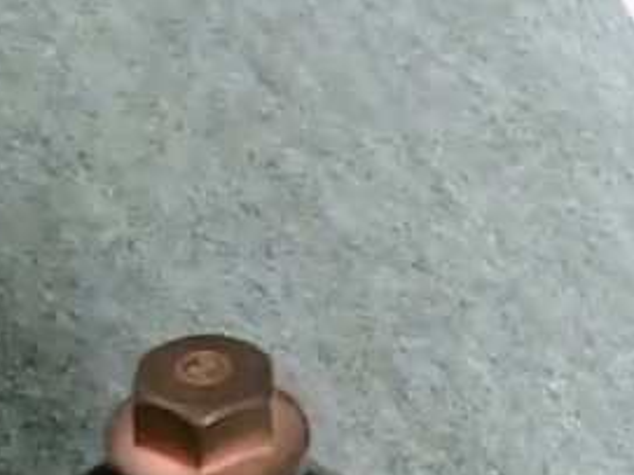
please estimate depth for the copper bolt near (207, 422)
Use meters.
0.105

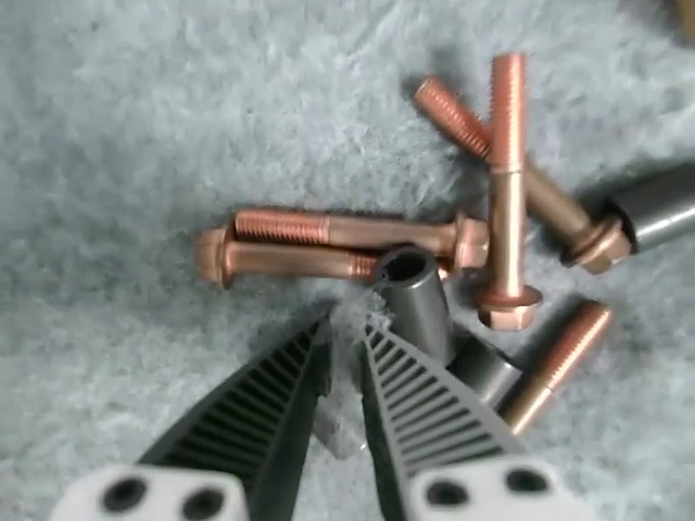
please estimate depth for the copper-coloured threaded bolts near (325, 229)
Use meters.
0.143

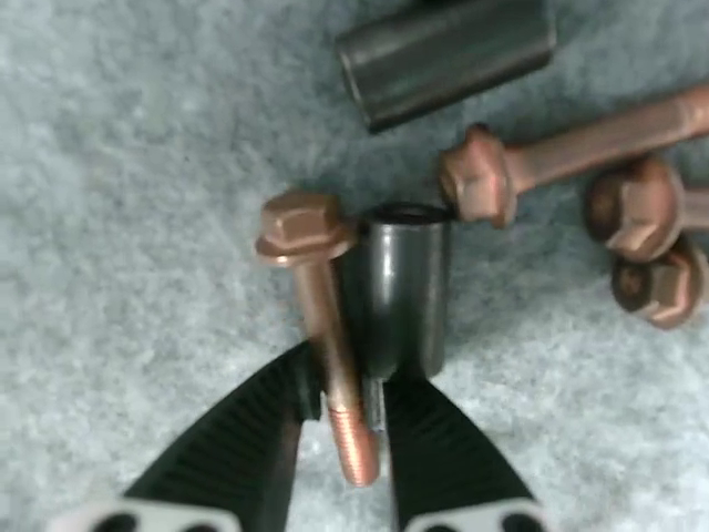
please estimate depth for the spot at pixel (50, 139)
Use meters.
0.092

